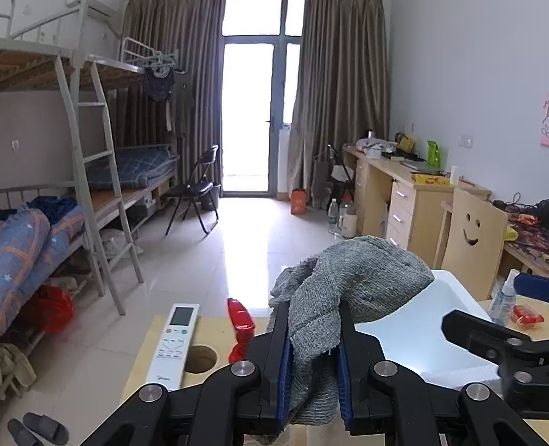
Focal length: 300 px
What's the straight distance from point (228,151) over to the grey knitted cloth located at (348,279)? Looks like 3.74 m.
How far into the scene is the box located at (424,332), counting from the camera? Looks like 0.32 m.
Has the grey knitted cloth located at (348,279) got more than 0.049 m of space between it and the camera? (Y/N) Y
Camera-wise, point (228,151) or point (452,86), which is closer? Point (452,86) is nearer the lens.
